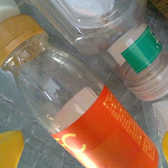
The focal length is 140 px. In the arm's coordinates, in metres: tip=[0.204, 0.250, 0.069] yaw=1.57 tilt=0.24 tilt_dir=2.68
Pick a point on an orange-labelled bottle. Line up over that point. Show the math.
Orange-labelled bottle: at (109, 136)
Where the gripper would land: (93, 137)
Gap right in the picture: about 0.011 m
Gap up in the picture: about 0.001 m
Picture right, in the arm's axes = (cos(yaw), sin(yaw)) = (cos(1.57), sin(1.57)) = (0.001, 1.000)
Picture up, in the arm's axes = (-sin(yaw), cos(yaw)) = (-1.000, 0.001)
Move = gap right * picture right + gap up * picture up = 0.011 * (0.001, 1.000) + 0.001 * (-1.000, 0.001) = (-0.001, 0.011) m
Goal = tip + move = (0.204, 0.250) + (-0.001, 0.011) = (0.203, 0.261) m
Distance to move = sqrt((-0.001)^2 + 0.011^2) = 0.011 m
Lined up before moving (within 0.02 m)? 0.011 < 0.02, so yes
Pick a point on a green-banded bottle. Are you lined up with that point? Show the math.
Green-banded bottle: at (141, 49)
Where the gripper would land: (93, 137)
Gap right in the picture: about 0.036 m
Gap up in the picture: about 0.057 m
Picture right, in the arm's axes = (cos(yaw), sin(yaw)) = (cos(1.57), sin(1.57)) = (0.001, 1.000)
Picture up, in the arm's axes = (-sin(yaw), cos(yaw)) = (-1.000, 0.001)
Move = gap right * picture right + gap up * picture up = 0.036 * (0.001, 1.000) + 0.057 * (-1.000, 0.001) = (-0.057, 0.036) m
Goal = tip + move = (0.204, 0.250) + (-0.057, 0.036) = (0.147, 0.286) m
Distance to move = sqrt((-0.057)^2 + 0.036^2) = 0.067 m
Lined up (within 0.02 m)? 0.067 >= 0.02, so no
